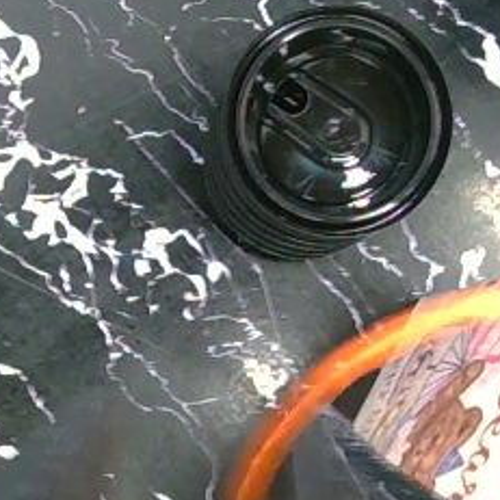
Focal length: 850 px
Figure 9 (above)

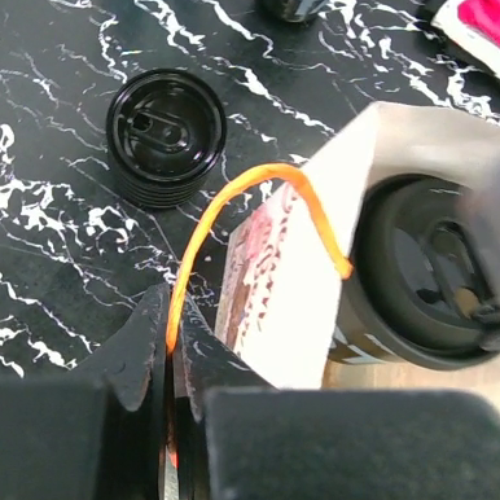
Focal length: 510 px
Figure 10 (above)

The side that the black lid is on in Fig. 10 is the left.
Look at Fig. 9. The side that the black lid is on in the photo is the right.
